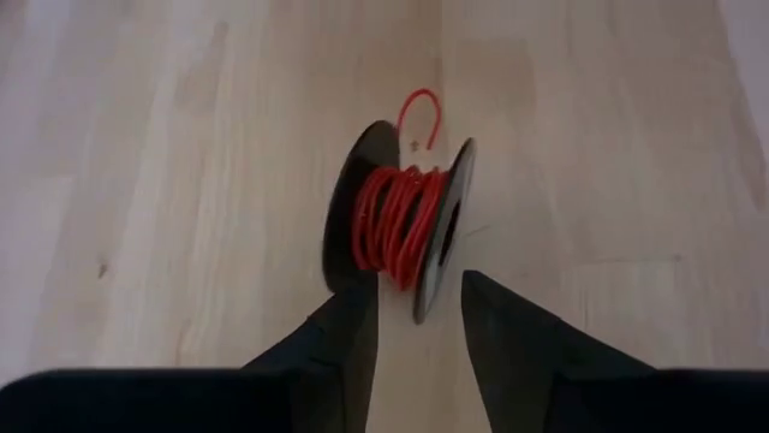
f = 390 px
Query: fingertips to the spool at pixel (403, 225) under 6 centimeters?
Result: yes
